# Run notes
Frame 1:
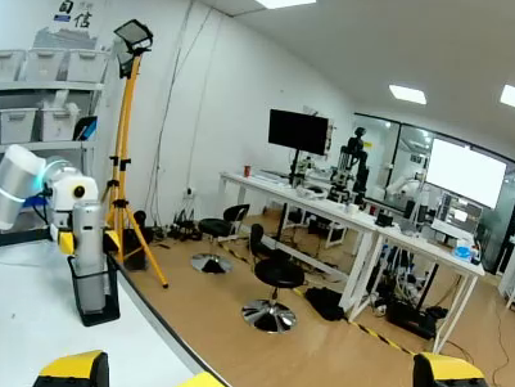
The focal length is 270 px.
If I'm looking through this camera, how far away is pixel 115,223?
Pixel 115,223 sits about 5.9 ft away.
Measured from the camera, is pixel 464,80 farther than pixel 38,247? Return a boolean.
true
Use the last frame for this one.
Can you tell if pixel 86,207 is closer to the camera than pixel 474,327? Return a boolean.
true
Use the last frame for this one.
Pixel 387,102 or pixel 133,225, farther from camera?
It's pixel 387,102.
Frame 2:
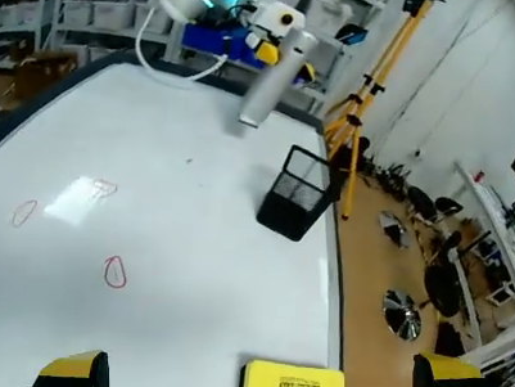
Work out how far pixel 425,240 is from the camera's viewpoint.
Roughly 7.1 ft from the viewpoint.
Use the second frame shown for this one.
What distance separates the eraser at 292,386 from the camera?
The eraser at 292,386 sits about 0.7 ft away.
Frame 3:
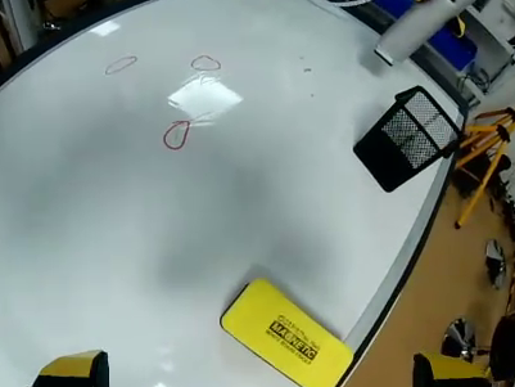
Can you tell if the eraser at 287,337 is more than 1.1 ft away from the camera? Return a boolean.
false
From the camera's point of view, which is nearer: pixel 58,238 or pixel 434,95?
That's pixel 58,238.
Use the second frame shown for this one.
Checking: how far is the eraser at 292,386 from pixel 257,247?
That's roughly 0.6 ft.
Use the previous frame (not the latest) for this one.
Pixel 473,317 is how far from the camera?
4.8 ft, roughly.
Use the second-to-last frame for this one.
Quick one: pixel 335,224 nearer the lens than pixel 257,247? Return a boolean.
false
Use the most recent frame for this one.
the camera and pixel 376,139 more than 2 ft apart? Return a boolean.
false
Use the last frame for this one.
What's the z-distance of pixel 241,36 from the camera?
1.2 ft.
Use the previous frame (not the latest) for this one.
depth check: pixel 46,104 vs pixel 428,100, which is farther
Pixel 428,100 is deeper.
